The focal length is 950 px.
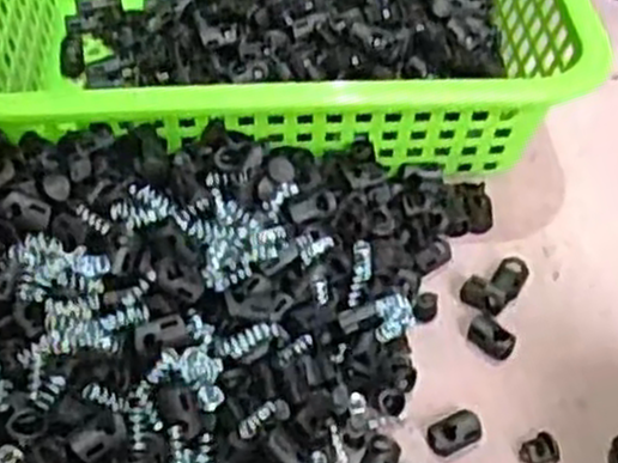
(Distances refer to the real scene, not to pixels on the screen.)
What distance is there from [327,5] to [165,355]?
239mm

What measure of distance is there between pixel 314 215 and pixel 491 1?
206mm

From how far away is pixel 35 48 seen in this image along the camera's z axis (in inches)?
20.06

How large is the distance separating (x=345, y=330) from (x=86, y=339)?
0.104 meters

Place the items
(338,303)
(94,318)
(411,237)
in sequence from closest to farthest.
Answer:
(94,318) < (338,303) < (411,237)

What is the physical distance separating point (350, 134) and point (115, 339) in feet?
0.490

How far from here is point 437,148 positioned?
44.5 centimetres

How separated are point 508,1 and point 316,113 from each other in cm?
15.5

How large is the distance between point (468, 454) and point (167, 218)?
5.86 inches

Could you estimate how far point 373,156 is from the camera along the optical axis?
0.435 metres

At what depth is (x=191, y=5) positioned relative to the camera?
1.775 feet

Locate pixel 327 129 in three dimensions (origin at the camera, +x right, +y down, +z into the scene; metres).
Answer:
(0.008, -0.046, 0.425)

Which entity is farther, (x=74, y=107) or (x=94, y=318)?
(x=74, y=107)

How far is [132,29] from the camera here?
0.537m

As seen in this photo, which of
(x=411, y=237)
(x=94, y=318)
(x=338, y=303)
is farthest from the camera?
(x=411, y=237)

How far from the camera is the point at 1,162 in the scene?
1.302 ft

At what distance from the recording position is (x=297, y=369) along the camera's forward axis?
0.362 m

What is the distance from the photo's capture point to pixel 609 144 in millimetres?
503

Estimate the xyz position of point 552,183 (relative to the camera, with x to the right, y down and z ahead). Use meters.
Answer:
(0.122, -0.024, 0.478)

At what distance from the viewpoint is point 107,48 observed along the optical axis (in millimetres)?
531

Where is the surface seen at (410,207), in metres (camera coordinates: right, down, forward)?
(0.045, -0.011, 0.426)

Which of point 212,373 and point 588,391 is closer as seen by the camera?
point 212,373
